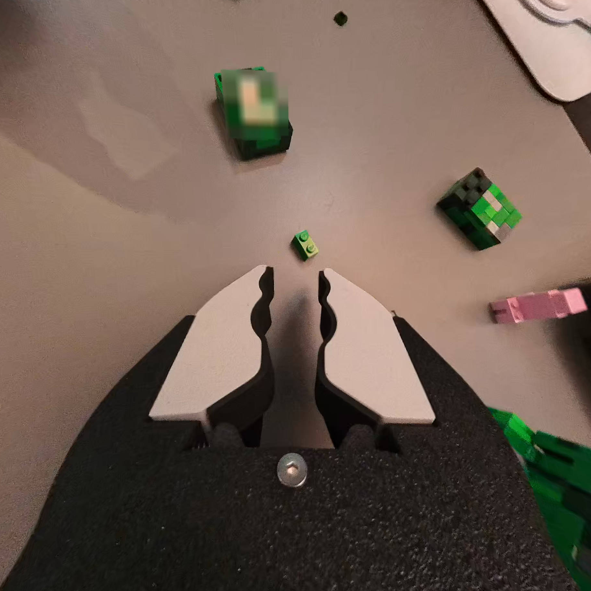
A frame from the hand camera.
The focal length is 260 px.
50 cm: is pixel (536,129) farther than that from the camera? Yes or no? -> No
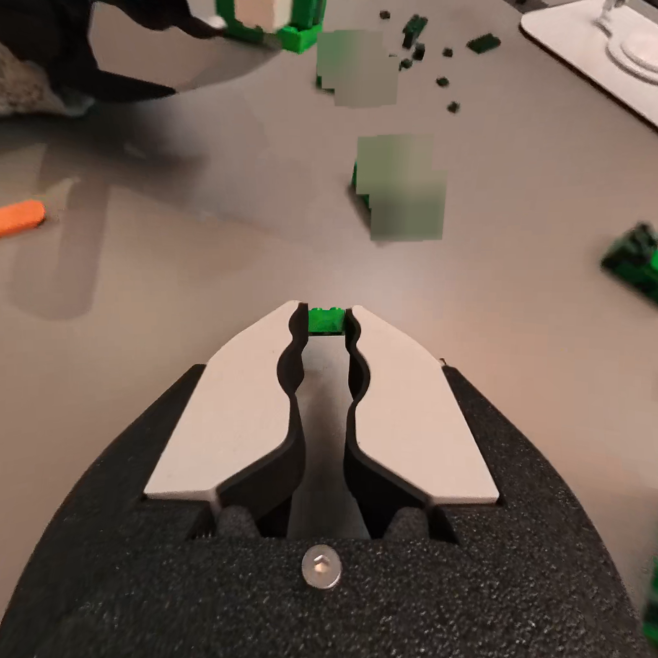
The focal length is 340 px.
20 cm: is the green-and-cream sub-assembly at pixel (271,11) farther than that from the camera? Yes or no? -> No
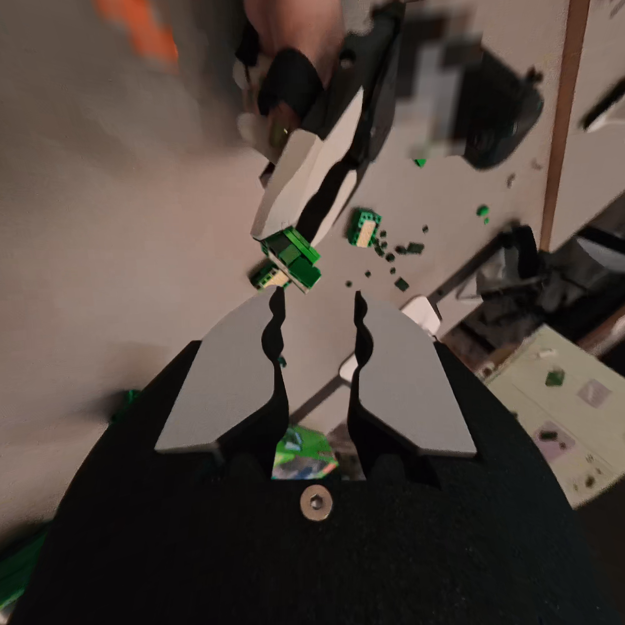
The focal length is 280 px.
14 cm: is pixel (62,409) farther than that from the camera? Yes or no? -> Yes
